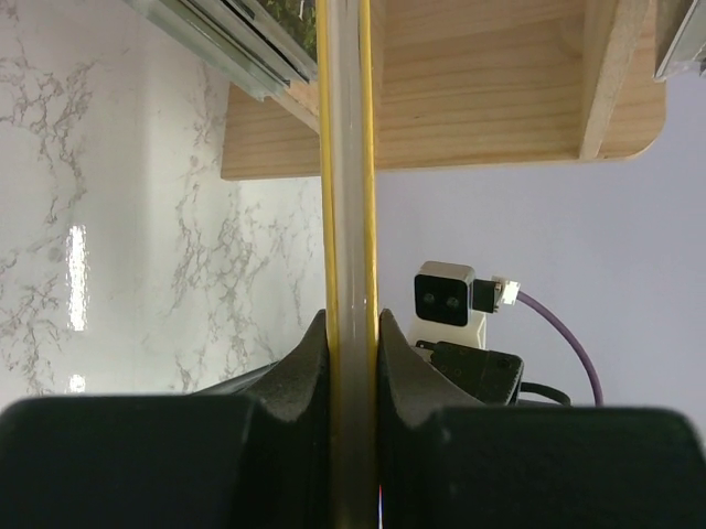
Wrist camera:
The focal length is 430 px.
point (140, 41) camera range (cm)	43.6
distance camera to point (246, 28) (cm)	20.1
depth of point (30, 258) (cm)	34.9
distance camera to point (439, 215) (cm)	86.9
